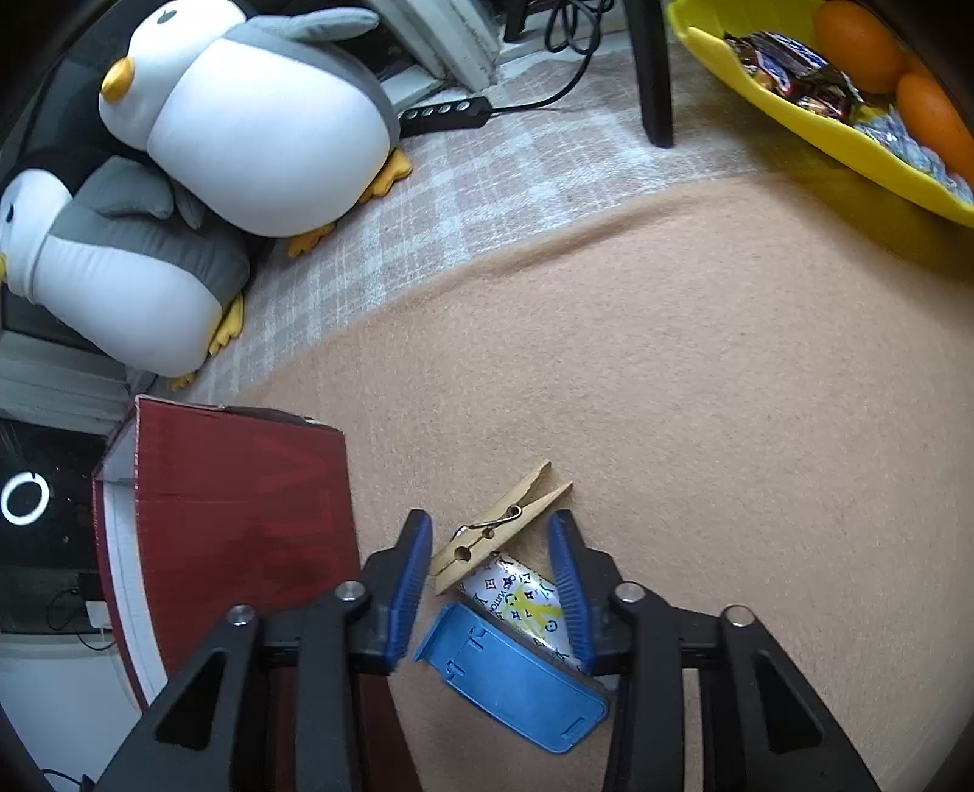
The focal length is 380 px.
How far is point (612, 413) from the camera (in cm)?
12.6
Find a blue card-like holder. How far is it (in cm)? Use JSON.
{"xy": [549, 708], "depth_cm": 11.5}
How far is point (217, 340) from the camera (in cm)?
24.8
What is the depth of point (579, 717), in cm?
11.0
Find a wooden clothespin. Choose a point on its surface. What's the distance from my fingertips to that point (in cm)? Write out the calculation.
Where the fingertips would meet: at (492, 527), depth ≈ 12.9 cm
Wooden clothespin: at (475, 540), depth ≈ 12.0 cm
Ahead = object depth - fingertip depth = 12.0 - 12.9 = -0.9 cm
Right of the fingertips ≈ -0.6 cm
Down from the fingertips ≈ 0.2 cm
Straight-line distance = √(ahead² + right² + down²) = √((-0.9)² + (-0.6)² + 0.2²) = 1.1 cm
